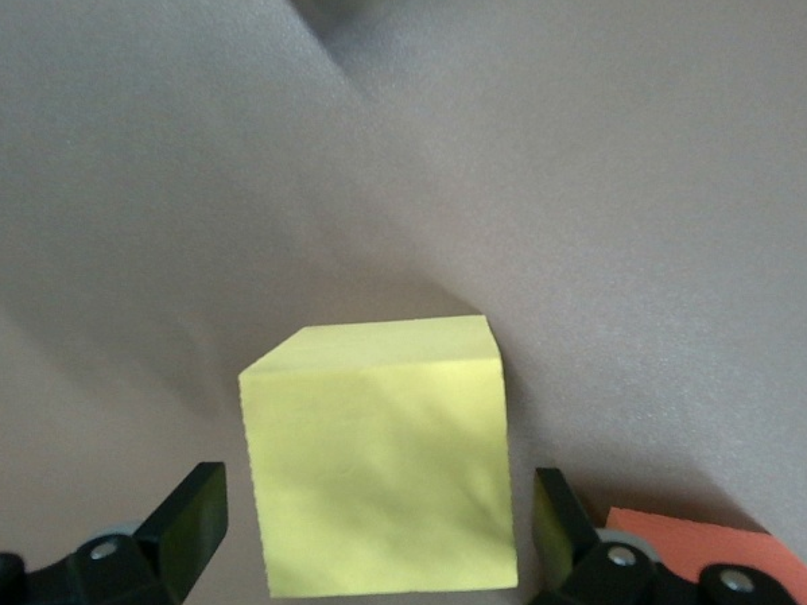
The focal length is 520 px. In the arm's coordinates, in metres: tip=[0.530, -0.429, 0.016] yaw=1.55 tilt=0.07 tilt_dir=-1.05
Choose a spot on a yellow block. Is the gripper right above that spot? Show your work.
Yellow block: at (375, 421)
Spot straight below the gripper: (381, 492)
Gap right in the picture ≈ 0.004 m
Gap up in the picture ≈ 0.038 m
Picture right, in the arm's axes = (cos(yaw), sin(yaw)) = (cos(1.55), sin(1.55)) = (0.021, 1.000)
Picture up, in the arm's axes = (-sin(yaw), cos(yaw)) = (-1.000, 0.021)
Move = gap right × picture right + gap up × picture up = 0.004 × (0.021, 1.000) + 0.038 × (-1.000, 0.021) = (-0.038, 0.005) m
Target = tip + move = (0.530, -0.429) + (-0.038, 0.005) = (0.492, -0.424) m
Length of the move = √((-0.038)² + 0.005²) = 0.038 m
Lined up (within 0.02 m)? 0.038 ≥ 0.02, so no
